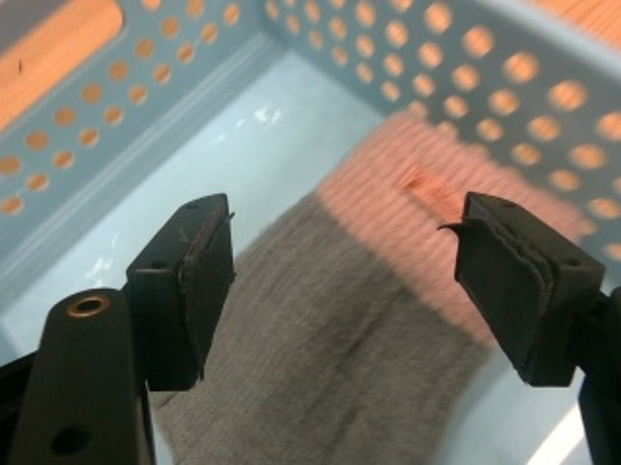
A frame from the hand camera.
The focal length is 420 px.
Q: What's the depth to the surface at 505,119?
A: 5.4 inches
Q: How far is the light blue perforated basket at 148,146 to the pink cuff at 391,221?
A: 5.3 inches
Q: How far into the scene is the light blue perforated basket at 148,146, counting from the camera?
A: 8.4 inches
Q: Work out which of the surface at 253,126 and the pink cuff at 391,221 is closer to the camera.
A: The pink cuff at 391,221
Q: Checking: how far is the surface at 253,126 from the surface at 451,101?
A: 3.9 inches
Q: The surface at 488,136 and the surface at 33,266: which one is nearer to the camera?
A: The surface at 488,136
Q: For this image, determine the depth of the surface at 375,138.
A: 6.1 inches
Q: Looking at this photo, would you say the surface at 598,26 is nearer to the camera than the surface at 451,101?
A: No
